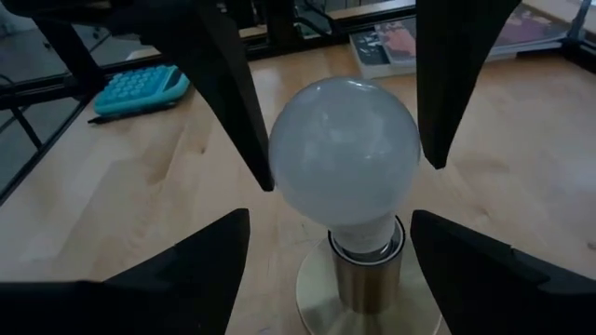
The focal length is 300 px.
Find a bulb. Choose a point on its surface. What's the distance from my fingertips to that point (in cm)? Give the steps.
Where the fingertips would meet: at (327, 221), depth ≈ 10.9 cm
Bulb: at (345, 142), depth ≈ 10.7 cm
Ahead = object depth − fingertip depth = 10.7 − 10.9 = -0.2 cm
Right of the fingertips ≈ 0.6 cm
Down from the fingertips ≈ -2.8 cm
Total distance = √(ahead² + right² + down²) = √((-0.2)² + 0.6² + (-2.8)²) = 2.9 cm
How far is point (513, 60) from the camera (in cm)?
40.9
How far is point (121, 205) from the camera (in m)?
0.325
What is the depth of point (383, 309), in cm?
20.2
